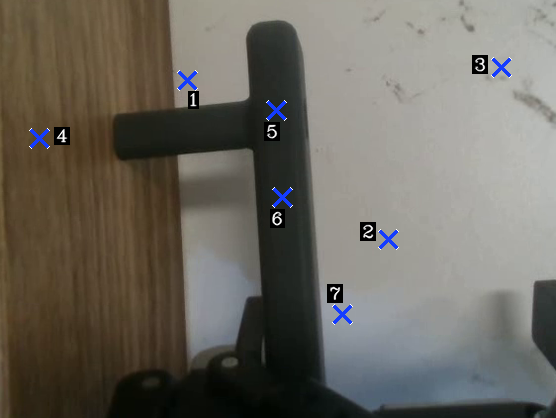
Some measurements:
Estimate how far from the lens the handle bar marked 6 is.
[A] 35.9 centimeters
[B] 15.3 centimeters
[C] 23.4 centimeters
B
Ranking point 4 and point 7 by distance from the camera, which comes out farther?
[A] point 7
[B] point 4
A
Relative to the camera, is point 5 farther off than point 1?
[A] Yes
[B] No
B
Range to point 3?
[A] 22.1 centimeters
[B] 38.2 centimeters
A
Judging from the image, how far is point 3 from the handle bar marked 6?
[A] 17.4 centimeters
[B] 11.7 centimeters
B
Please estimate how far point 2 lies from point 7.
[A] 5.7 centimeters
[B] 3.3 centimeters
B
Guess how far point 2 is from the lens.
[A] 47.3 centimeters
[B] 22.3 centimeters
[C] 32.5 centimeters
B
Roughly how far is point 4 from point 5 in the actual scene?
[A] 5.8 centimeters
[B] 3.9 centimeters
A
